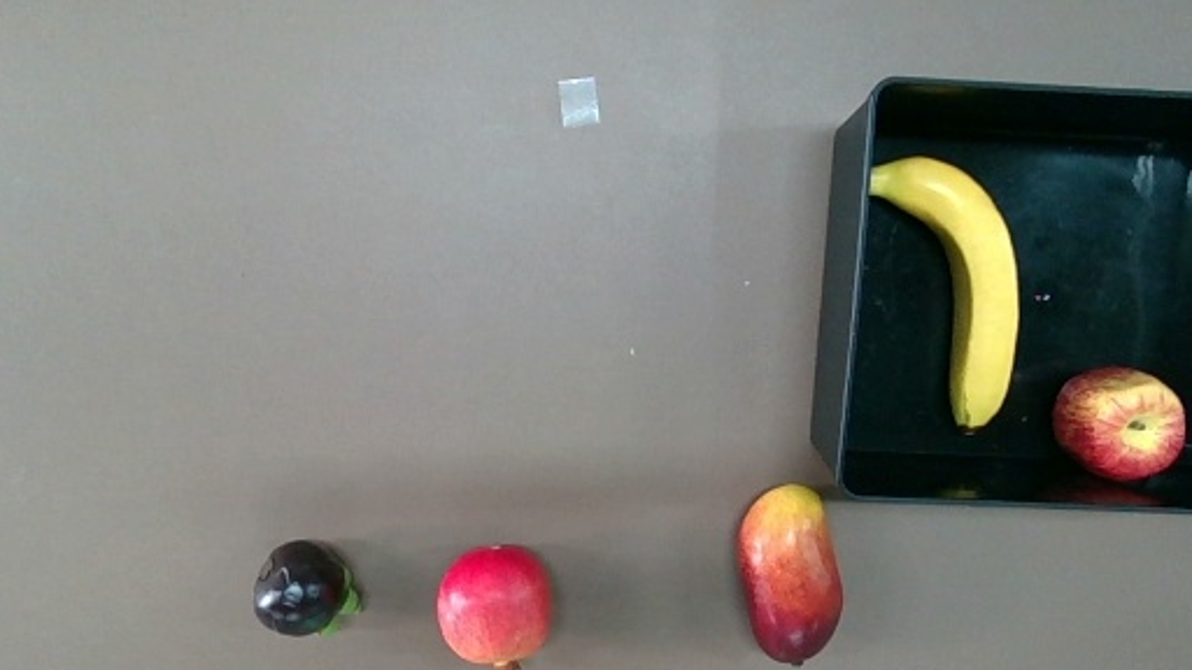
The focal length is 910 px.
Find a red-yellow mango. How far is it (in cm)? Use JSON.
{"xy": [790, 573], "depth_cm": 58.6}
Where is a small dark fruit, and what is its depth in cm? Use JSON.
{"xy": [306, 589], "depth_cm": 59.0}
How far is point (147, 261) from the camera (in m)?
0.607
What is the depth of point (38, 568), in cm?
64.0
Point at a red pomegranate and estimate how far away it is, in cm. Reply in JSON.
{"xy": [499, 608], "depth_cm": 57.4}
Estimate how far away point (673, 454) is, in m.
0.628
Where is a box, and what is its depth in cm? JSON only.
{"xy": [1172, 159], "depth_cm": 59.8}
